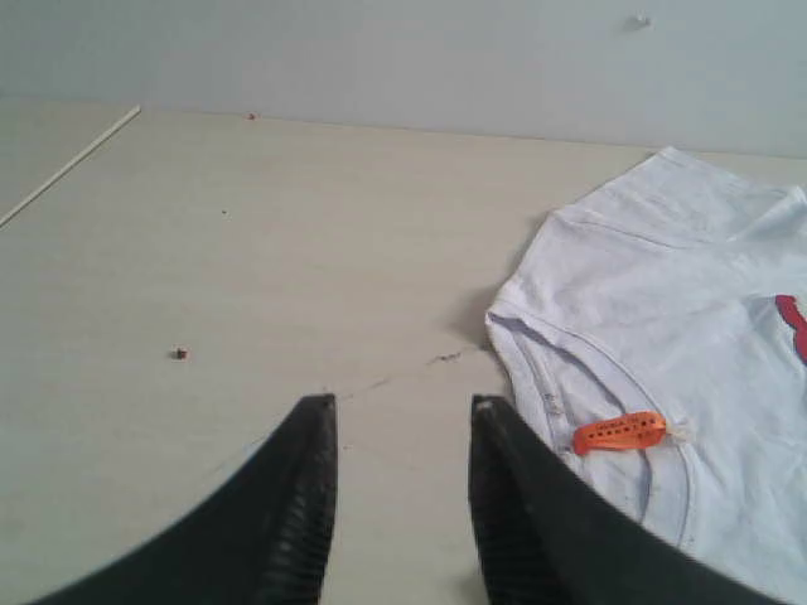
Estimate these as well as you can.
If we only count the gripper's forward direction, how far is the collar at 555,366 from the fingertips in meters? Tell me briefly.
Still 0.23 m.

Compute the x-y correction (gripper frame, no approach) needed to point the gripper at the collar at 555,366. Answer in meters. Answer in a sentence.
Shift 0.09 m to the right and 0.11 m down.

